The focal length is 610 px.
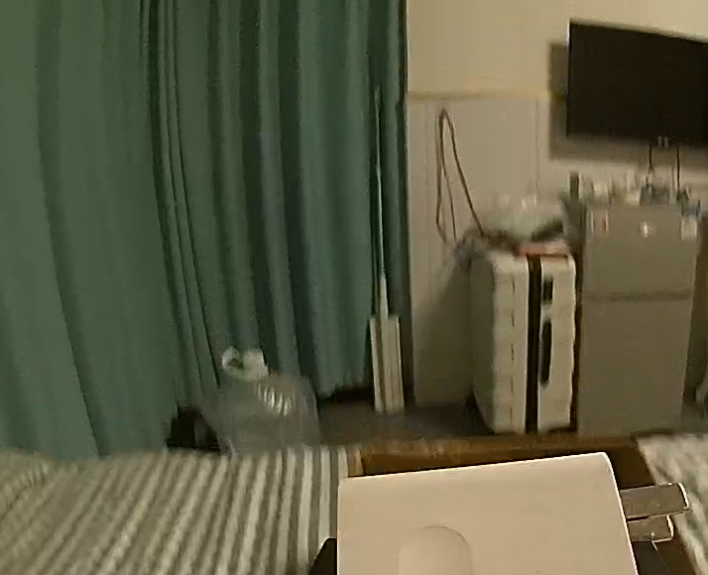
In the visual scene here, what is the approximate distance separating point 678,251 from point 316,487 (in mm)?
1614

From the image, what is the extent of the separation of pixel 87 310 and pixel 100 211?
310 mm

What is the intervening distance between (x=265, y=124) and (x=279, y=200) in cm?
28.9

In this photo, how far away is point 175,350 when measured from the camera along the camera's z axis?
228.0cm

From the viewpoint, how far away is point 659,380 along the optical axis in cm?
183.7

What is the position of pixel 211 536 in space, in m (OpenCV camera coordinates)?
(-0.136, 0.216, 0.512)

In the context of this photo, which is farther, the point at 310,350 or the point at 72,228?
the point at 310,350

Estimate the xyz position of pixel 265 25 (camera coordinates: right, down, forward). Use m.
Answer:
(-0.359, -0.961, 2.090)

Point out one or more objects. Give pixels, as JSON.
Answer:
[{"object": "open cardboard box", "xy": [403, 457]}]

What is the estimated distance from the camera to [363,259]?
7.476 feet

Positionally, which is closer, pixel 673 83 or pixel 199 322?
pixel 673 83

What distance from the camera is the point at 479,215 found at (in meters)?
2.160

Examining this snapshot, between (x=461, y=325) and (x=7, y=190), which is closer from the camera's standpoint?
(x=7, y=190)

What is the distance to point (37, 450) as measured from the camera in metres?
1.300

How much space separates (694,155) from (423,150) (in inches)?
39.55

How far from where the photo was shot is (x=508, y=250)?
1.866m

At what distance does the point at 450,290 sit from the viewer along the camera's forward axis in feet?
7.340

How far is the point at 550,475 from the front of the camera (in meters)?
0.094
